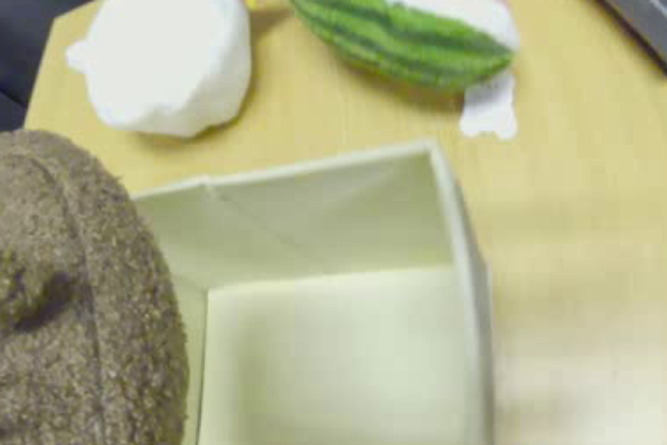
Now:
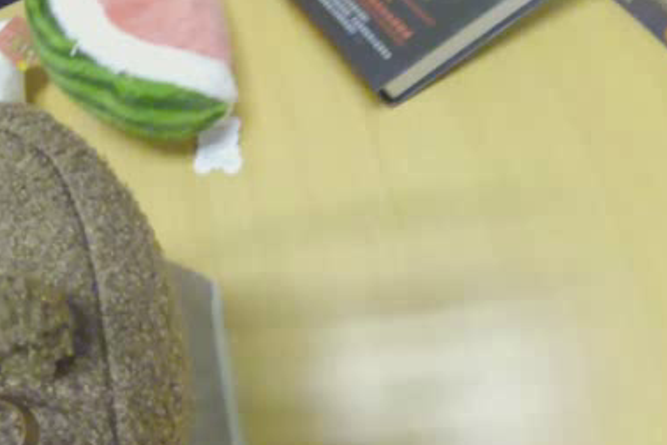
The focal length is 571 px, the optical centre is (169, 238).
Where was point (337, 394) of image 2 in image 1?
[611, 412]
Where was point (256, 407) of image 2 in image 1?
[520, 421]
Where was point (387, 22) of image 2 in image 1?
out of view
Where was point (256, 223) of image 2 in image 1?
[537, 200]
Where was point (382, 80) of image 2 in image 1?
out of view
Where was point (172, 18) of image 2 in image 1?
out of view
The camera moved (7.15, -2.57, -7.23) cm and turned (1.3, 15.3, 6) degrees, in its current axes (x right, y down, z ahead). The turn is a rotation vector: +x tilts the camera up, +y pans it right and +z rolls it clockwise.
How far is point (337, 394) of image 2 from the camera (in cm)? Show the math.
Match in image 1: (611, 412)
Lens distortion: too large to triangulate
Depth by eye ≈ 34.7 cm
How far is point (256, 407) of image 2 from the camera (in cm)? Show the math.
Match in image 1: (520, 421)
Lens distortion: too large to triangulate
Depth by eye ≈ 36.6 cm
